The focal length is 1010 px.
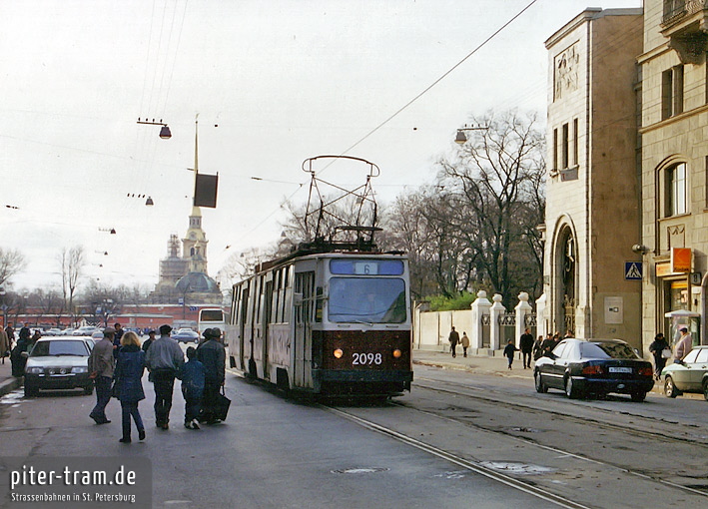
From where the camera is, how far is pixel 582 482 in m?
9.89

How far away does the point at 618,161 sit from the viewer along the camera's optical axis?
4203cm

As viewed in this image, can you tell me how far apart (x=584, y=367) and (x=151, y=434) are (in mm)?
11567

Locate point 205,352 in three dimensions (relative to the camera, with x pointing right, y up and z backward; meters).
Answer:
(-2.39, -1.58, -16.25)

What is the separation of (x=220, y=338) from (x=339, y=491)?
7.67 metres

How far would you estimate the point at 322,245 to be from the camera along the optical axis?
21.3m

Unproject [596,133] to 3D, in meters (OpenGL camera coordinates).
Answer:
(10.06, 5.03, -41.94)

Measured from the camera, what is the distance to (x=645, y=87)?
36281 mm

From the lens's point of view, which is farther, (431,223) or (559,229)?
(431,223)

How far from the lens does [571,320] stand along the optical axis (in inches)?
1758

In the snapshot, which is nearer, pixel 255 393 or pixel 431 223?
pixel 255 393

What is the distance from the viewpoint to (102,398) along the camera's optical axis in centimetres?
1677

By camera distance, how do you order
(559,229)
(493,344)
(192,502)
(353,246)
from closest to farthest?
1. (192,502)
2. (353,246)
3. (559,229)
4. (493,344)

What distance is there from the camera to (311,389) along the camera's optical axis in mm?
19625

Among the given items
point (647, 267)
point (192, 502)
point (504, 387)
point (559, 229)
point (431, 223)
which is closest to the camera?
point (192, 502)

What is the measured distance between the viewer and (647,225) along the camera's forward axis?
118 ft

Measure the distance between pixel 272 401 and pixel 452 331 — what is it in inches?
1321

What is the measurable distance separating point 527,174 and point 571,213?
20.6m

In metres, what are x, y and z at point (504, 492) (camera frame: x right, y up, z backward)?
(1.38, -2.17, -9.23)

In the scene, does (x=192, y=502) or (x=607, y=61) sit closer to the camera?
(x=192, y=502)

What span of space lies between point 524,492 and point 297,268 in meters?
12.4

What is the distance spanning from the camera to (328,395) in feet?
70.4

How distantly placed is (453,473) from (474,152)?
176 feet
